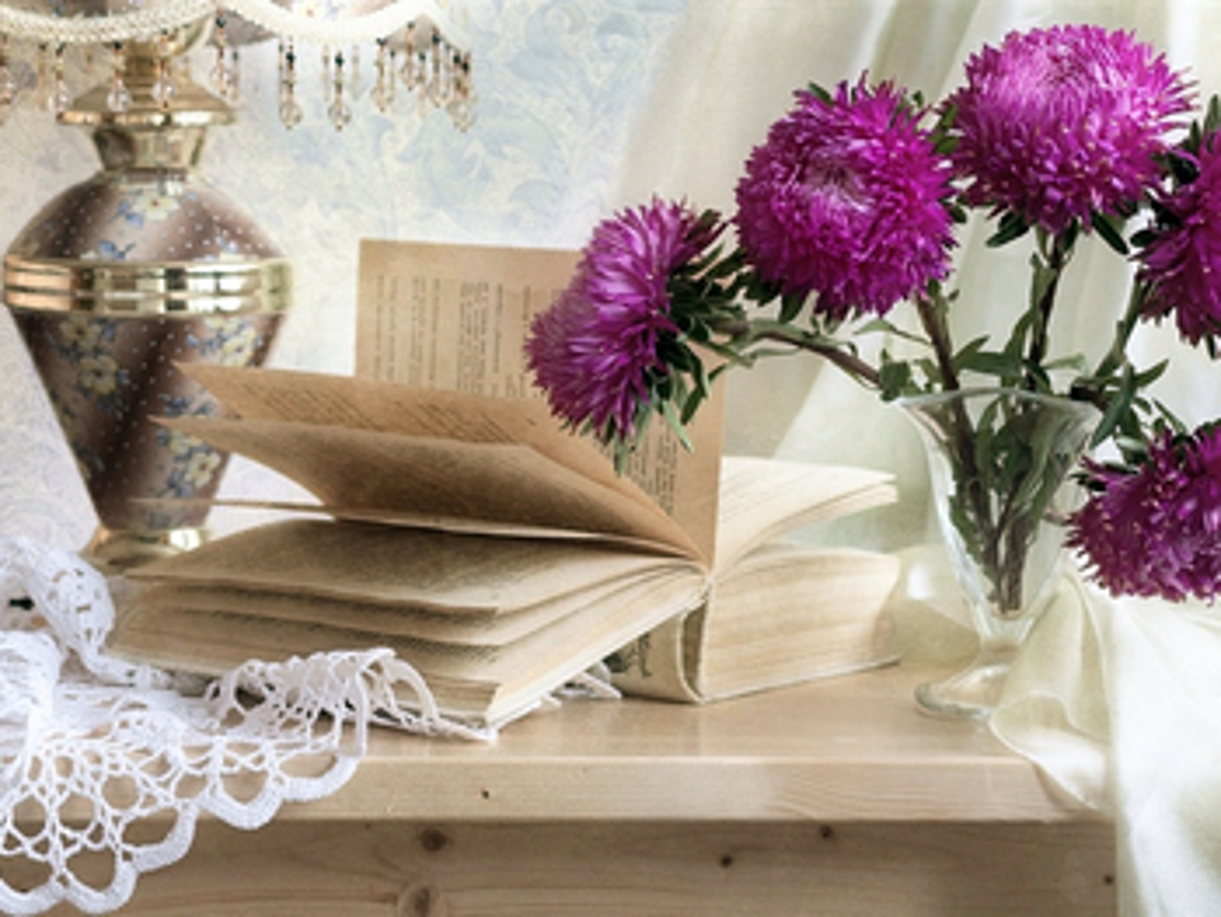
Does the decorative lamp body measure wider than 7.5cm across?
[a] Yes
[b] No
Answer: a
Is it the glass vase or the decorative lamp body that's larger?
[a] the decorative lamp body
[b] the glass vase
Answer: a
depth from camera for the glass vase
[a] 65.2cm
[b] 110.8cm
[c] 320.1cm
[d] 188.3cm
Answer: b
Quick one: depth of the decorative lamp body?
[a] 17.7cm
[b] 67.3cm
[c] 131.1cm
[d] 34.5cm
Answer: c
